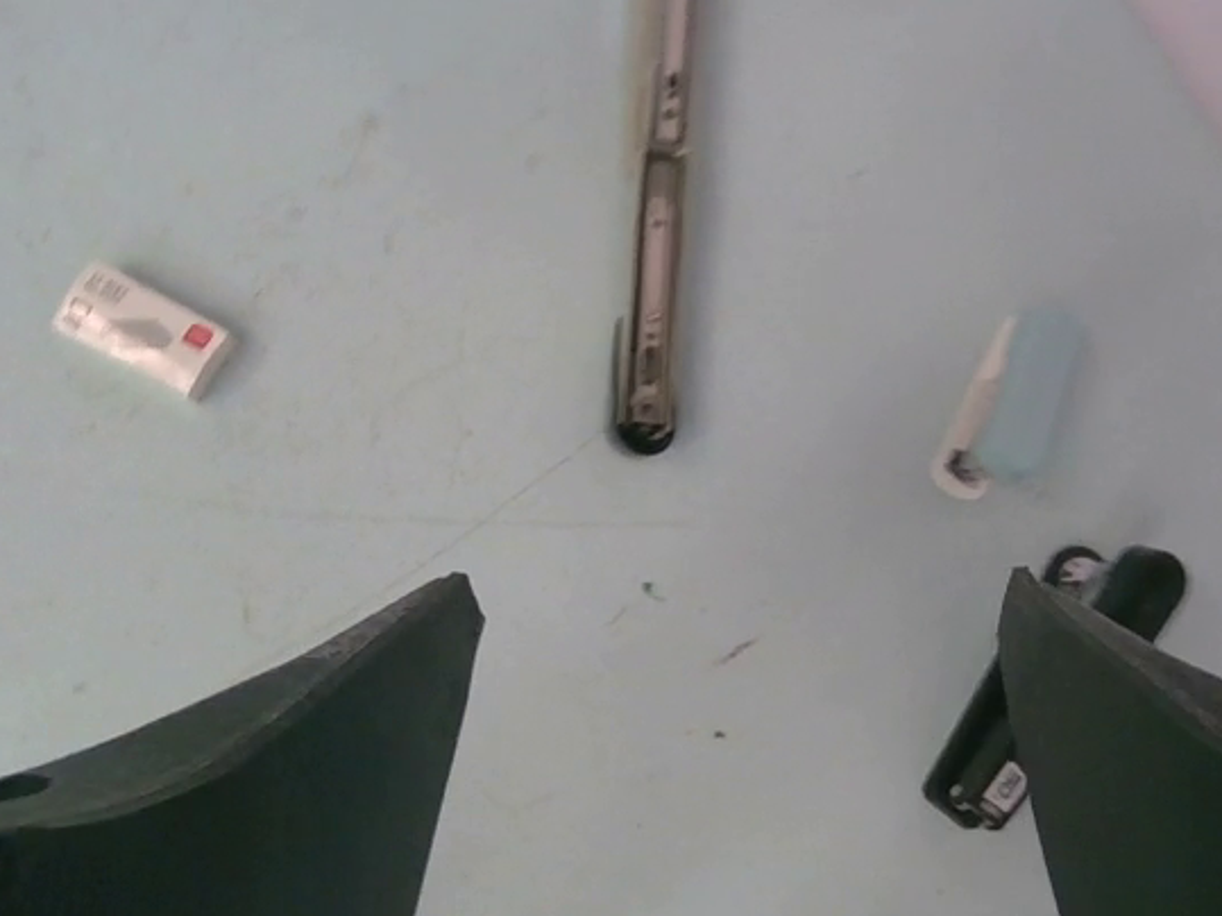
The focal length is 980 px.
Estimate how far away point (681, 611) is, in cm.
42.9
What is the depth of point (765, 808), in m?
0.424
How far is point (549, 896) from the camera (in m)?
0.389
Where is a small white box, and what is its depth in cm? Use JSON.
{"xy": [146, 329], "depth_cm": 36.5}
